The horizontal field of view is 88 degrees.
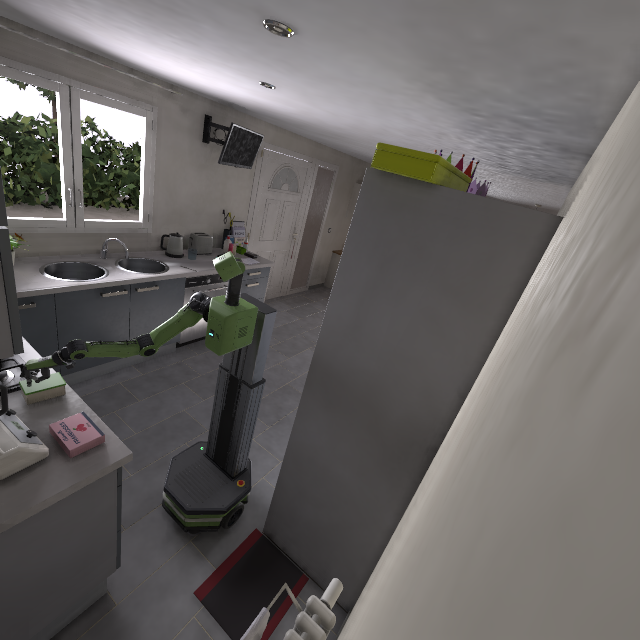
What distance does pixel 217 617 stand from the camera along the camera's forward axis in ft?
5.355

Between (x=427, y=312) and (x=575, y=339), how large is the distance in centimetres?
111.3

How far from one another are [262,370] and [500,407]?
164.9 centimetres

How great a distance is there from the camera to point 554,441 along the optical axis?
0.309ft

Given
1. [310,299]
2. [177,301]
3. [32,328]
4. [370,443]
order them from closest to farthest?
[370,443] → [32,328] → [177,301] → [310,299]

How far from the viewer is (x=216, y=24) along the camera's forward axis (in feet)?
3.570

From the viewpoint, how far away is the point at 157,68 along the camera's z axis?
2285 millimetres

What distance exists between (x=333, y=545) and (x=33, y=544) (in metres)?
1.275

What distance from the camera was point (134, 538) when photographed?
72.99 inches

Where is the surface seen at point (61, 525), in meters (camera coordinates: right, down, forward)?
(-0.934, 0.743, 1.202)

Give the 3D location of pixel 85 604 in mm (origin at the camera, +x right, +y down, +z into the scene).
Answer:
(-1075, 1304, 1524)

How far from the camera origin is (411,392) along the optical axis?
4.283 feet

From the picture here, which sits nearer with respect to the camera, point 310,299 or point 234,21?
point 234,21

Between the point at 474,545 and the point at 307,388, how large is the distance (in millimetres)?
1505

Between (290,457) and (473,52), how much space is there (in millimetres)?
1761

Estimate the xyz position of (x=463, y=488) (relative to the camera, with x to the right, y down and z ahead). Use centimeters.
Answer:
(9.1, 10.6, 21.0)

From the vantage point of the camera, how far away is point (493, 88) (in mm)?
970

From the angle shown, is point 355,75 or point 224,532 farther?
point 224,532

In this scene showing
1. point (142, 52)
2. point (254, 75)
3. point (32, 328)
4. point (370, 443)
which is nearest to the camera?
point (370, 443)

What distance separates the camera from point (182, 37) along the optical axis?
1.352 metres

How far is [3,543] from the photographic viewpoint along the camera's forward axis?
3.435 feet

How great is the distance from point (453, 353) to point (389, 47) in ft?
3.095
